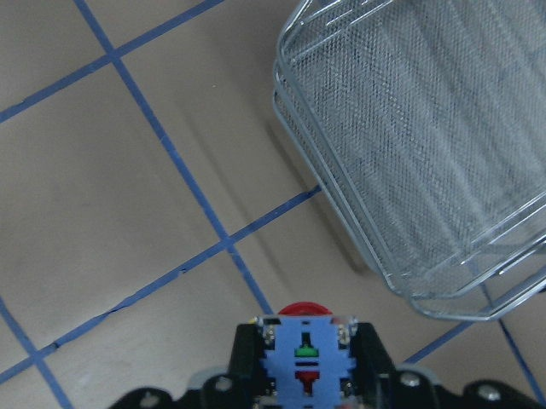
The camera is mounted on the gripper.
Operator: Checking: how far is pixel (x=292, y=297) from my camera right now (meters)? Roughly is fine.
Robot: Around 0.46 meters.
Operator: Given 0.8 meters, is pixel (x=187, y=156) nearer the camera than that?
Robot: Yep.
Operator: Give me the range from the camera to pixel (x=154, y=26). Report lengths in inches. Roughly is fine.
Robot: About 17 inches.
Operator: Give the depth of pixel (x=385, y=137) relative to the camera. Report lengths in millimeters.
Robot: 439 millimeters.
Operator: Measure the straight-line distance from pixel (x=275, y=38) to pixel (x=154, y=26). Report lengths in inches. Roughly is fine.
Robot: Estimated: 5 inches.
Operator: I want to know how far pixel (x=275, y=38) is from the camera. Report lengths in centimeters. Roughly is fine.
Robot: Roughly 45 centimeters.
